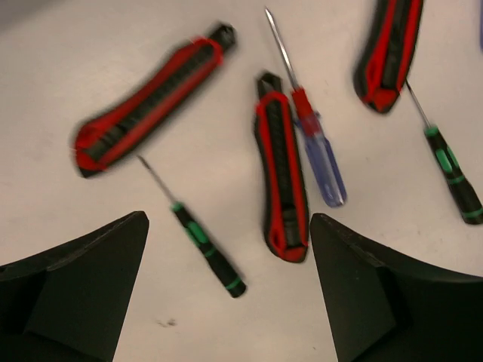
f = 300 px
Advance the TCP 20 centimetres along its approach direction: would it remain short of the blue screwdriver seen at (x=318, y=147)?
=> No
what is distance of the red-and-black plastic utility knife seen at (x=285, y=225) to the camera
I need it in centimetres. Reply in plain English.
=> The camera is 24.3 centimetres from the red-and-black plastic utility knife seen at (x=285, y=225).
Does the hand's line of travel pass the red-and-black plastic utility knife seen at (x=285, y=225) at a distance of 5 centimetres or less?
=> No
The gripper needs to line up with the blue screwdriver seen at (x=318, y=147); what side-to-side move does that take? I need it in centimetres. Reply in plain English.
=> Something like 6.9 centimetres right.
